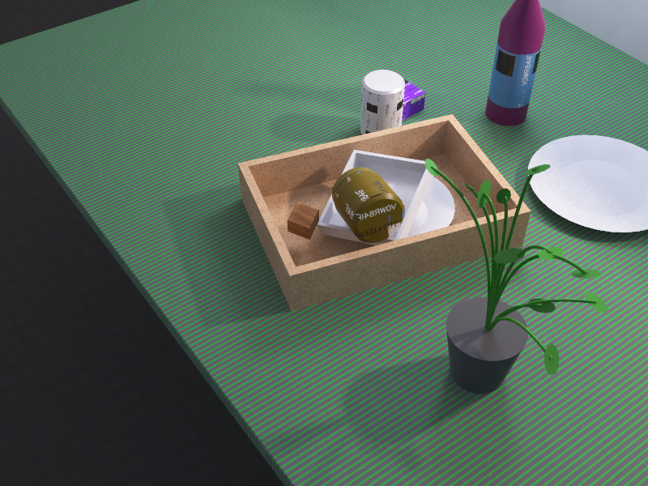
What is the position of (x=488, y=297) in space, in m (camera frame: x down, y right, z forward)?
(0.067, 0.202, 0.982)

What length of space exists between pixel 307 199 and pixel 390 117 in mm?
216

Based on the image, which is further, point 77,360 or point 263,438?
point 77,360

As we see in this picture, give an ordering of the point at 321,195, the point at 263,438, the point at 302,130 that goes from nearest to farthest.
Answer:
the point at 263,438
the point at 321,195
the point at 302,130

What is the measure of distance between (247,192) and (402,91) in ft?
1.09

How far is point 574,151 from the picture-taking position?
1.40 meters

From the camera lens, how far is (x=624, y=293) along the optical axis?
118.3 cm

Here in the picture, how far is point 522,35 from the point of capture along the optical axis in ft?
4.40

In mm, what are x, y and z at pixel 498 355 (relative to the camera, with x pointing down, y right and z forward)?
(138, 215, 989)

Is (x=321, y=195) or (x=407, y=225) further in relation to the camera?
(x=321, y=195)

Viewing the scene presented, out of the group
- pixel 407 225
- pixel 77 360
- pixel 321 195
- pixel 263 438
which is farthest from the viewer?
pixel 77 360

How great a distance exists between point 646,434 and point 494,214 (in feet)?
1.20

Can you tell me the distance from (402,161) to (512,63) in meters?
0.29

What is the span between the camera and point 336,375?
3.544 feet

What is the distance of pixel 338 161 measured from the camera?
133.4 centimetres

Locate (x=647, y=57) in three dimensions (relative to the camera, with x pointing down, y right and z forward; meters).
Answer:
(-0.372, 0.648, 1.608)

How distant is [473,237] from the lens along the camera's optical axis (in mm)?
1194

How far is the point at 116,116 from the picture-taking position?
58.81 inches

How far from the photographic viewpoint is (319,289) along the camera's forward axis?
1149 mm

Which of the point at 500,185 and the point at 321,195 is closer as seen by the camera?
the point at 500,185

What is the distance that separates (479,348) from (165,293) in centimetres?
46.9

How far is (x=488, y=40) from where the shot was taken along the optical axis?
168.1 centimetres

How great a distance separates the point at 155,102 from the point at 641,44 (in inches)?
38.15
